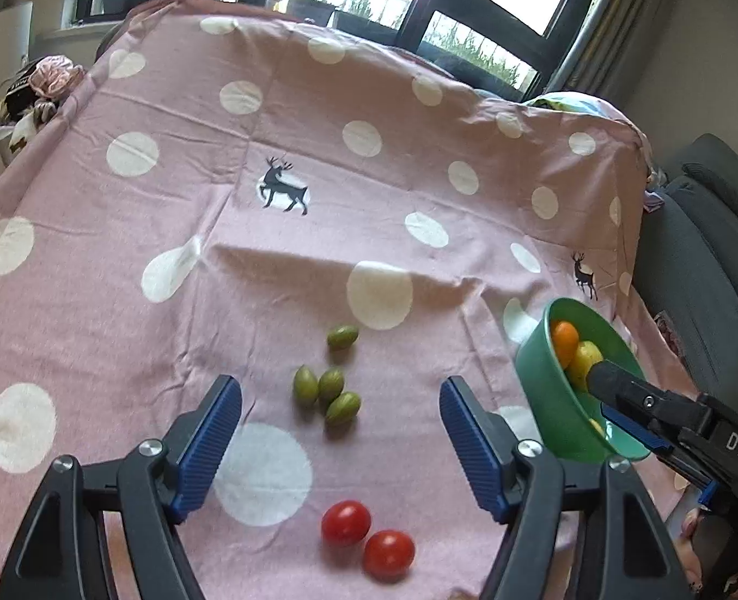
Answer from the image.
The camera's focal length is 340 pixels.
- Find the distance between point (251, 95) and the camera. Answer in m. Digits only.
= 0.405
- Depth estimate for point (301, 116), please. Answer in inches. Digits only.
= 17.3
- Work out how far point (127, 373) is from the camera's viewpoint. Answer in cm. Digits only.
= 18.3
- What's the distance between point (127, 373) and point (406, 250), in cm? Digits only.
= 32.1
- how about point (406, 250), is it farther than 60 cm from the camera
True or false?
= false
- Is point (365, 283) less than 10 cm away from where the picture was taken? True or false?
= false
